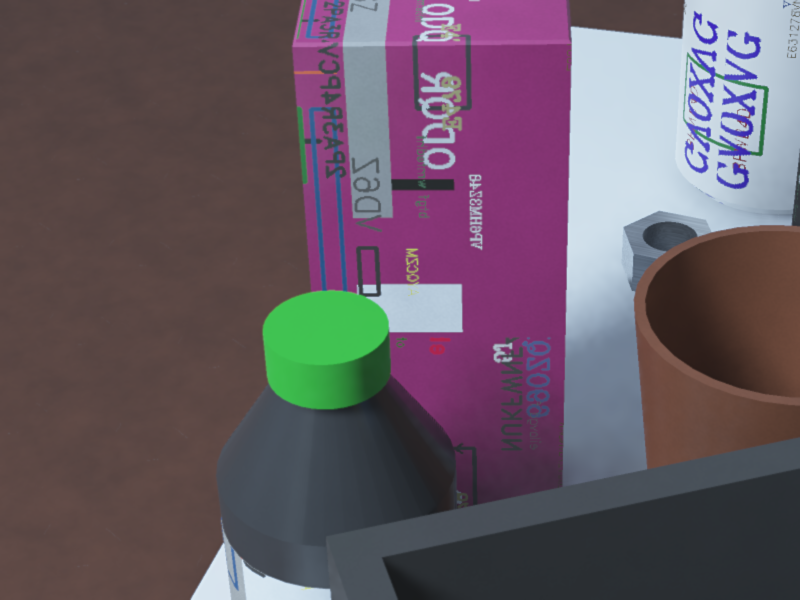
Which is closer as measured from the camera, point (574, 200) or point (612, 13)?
point (574, 200)

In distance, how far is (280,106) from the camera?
2.331 m

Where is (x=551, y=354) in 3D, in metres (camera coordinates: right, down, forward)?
(0.042, 0.015, 0.491)

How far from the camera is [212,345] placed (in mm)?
1907

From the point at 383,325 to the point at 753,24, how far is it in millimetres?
297

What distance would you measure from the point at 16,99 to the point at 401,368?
1.965m

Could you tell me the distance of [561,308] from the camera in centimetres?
48.2

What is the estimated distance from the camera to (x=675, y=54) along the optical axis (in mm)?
829

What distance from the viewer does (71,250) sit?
6.785 feet

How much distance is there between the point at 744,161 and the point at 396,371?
9.99 inches

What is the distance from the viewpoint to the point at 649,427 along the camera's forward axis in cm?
47.9

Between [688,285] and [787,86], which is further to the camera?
[787,86]

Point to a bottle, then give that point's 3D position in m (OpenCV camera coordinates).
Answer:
(324,449), at (-0.018, 0.035, 0.423)

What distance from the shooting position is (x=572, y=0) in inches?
100.64

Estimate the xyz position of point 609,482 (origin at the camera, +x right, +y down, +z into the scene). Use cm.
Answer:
(4.7, 4.1, 40.5)

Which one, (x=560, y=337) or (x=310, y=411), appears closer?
(x=310, y=411)

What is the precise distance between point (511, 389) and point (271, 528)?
0.099 metres

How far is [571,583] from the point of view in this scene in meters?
0.408
